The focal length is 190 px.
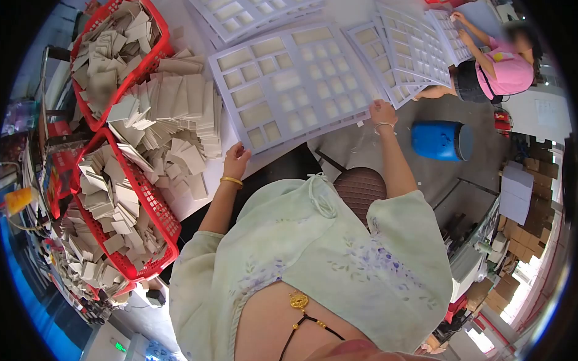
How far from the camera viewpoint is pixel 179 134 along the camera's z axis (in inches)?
20.09

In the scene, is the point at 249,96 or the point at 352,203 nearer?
the point at 249,96

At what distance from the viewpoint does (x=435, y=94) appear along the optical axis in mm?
1087

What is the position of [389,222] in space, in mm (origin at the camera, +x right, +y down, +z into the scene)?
(195, 81, 323)

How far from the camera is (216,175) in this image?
583 mm

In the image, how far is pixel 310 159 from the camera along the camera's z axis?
0.721m

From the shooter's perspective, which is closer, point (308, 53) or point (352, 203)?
point (308, 53)

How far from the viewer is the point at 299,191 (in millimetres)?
397

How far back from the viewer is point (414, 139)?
127.1 cm

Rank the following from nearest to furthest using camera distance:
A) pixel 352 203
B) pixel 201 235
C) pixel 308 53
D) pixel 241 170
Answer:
pixel 201 235 < pixel 241 170 < pixel 308 53 < pixel 352 203

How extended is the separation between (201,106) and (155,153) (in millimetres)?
208

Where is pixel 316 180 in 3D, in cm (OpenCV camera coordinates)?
(5.9, 0.0, 40.7)

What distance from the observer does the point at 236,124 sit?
513 millimetres

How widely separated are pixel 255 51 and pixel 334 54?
251 millimetres

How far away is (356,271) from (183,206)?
591mm

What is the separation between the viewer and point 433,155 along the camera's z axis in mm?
1164

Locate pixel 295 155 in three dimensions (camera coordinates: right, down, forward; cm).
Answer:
(2.4, -9.5, 71.2)

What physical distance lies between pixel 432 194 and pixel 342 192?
148.2cm

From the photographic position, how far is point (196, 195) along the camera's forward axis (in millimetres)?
585

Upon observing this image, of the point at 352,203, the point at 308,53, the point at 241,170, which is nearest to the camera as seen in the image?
the point at 241,170

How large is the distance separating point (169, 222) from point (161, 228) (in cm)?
8.2

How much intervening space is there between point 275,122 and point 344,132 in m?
0.985
